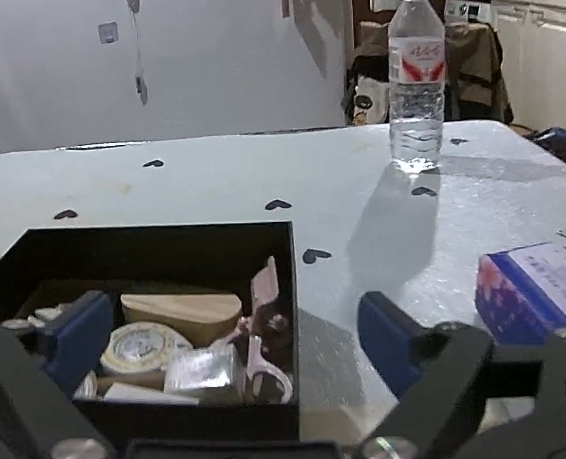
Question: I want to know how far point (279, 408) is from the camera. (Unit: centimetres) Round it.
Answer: 21 centimetres

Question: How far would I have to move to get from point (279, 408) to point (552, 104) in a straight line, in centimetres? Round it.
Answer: 233 centimetres

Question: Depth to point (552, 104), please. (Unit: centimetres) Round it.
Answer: 211 centimetres

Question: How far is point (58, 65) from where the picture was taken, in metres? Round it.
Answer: 1.39 metres

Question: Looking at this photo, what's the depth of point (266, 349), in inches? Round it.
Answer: 13 inches

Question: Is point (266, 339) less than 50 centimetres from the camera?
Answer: yep

